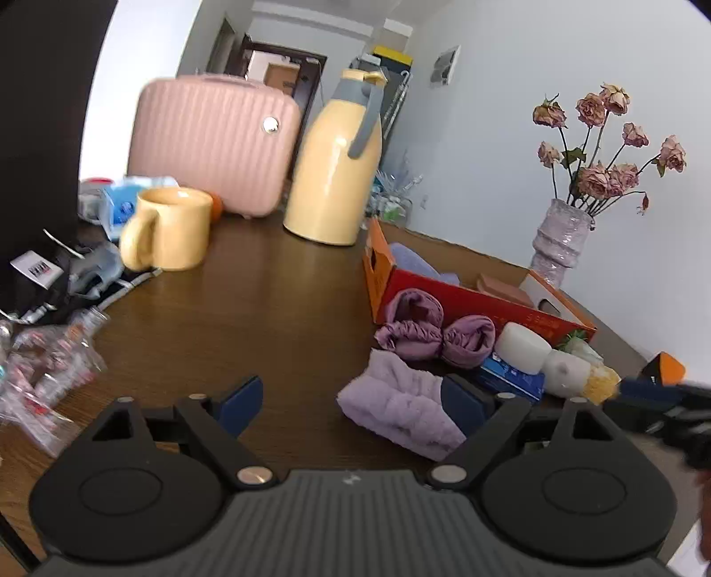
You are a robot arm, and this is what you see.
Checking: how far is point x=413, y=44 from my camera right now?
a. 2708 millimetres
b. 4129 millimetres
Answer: a. 2708 millimetres
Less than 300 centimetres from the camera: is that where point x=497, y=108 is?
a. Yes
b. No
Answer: a. Yes
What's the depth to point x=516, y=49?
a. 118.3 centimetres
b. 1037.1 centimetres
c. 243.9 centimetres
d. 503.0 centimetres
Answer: a. 118.3 centimetres
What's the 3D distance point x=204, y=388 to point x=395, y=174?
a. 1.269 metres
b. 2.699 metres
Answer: b. 2.699 metres
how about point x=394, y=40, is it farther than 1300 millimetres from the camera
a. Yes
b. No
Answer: a. Yes
